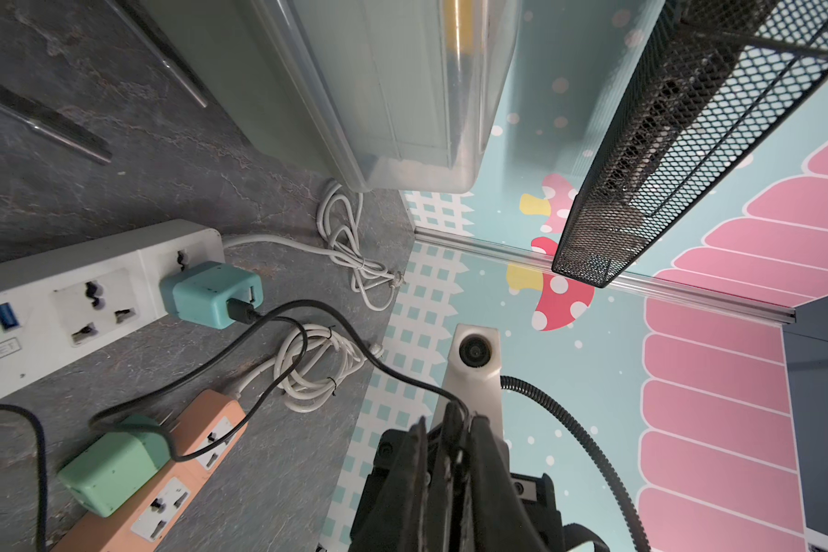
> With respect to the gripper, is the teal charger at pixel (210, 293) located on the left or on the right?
Confirmed: left.
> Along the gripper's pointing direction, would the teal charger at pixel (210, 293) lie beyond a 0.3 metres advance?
nope
